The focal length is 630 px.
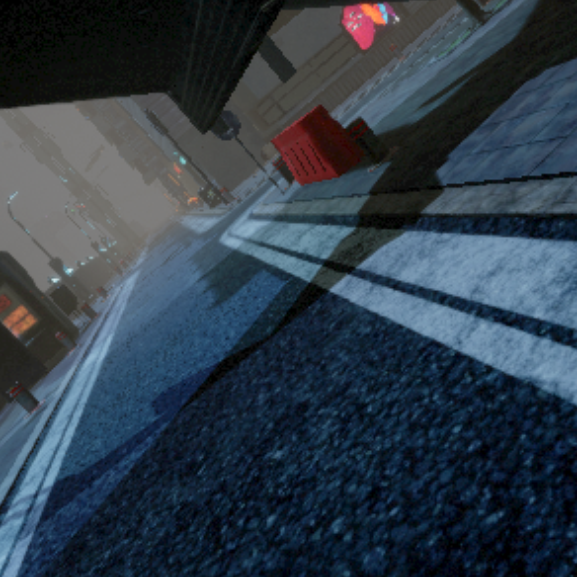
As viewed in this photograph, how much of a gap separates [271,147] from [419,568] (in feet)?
82.1

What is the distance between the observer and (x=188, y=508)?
337 cm

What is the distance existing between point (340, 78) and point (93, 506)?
817 inches

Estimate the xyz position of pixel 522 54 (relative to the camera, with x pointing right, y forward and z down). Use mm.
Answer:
(2464, 6198, -2466)

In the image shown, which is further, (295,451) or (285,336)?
(285,336)

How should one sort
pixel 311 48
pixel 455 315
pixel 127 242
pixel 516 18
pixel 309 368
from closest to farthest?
pixel 455 315 < pixel 309 368 < pixel 516 18 < pixel 311 48 < pixel 127 242

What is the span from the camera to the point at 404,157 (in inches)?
249

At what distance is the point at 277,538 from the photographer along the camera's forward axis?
2.52 meters

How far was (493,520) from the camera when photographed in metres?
1.77

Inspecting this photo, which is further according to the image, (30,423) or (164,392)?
(30,423)

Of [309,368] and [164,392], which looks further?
[164,392]

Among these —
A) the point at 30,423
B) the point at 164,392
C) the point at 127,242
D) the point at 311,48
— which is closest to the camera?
the point at 164,392

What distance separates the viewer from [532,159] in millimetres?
3549

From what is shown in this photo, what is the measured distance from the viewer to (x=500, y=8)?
1095 cm

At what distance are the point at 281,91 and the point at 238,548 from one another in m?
21.9

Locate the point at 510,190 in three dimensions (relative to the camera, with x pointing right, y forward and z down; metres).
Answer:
(1.28, 3.49, -0.57)

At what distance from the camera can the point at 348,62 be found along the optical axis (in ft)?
74.9

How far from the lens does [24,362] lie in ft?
54.1

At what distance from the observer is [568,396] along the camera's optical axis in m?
1.90

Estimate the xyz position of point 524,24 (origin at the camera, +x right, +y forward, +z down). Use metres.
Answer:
(3.08, 7.64, -3.44)

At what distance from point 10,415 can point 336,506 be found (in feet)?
44.4

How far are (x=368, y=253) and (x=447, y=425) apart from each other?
2.51 meters

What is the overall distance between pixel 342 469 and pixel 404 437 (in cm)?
30
